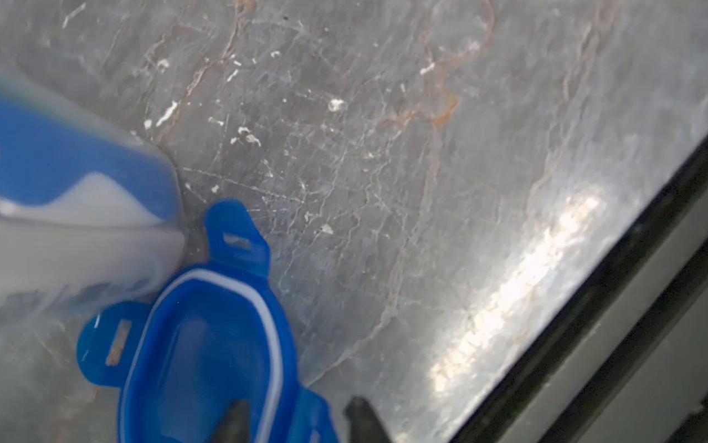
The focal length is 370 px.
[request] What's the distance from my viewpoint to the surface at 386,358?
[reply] 153 mm
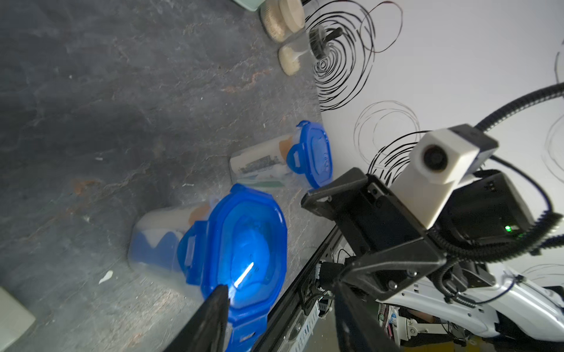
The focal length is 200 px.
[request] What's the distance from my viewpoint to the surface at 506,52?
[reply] 468 mm
